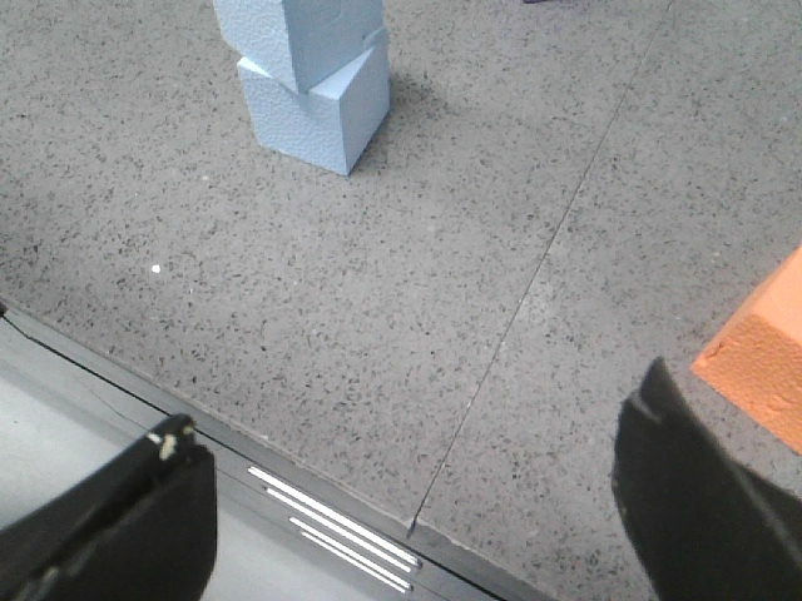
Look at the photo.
Tell me the gap between the fingertips and the orange cube @ (749, 362). In inches, please. Number only.
8.3
